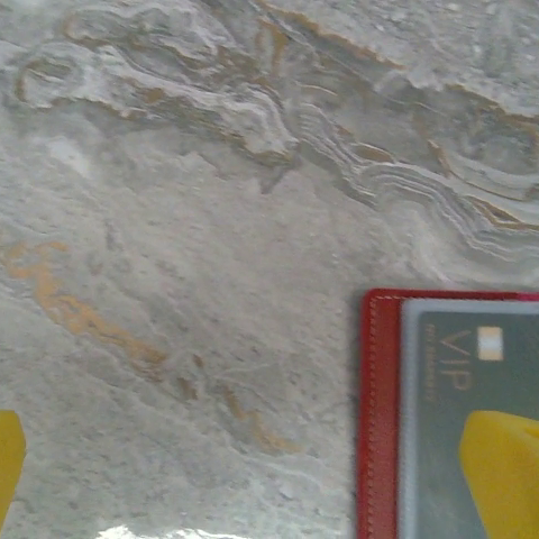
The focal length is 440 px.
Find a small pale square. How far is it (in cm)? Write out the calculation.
Position in the image: (489, 334)
Edges: (490, 327), (490, 361)
Apparent span = 361 - 327 = 34 px
Physical span ~ 1.1 cm
Distance = focal length * physical span / apparent span = 440 * 1.1 / 34 = 14.2 cm
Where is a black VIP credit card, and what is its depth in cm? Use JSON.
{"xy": [475, 358], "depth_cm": 14.9}
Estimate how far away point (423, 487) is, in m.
0.15
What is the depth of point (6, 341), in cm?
14.3
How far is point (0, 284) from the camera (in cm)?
14.4
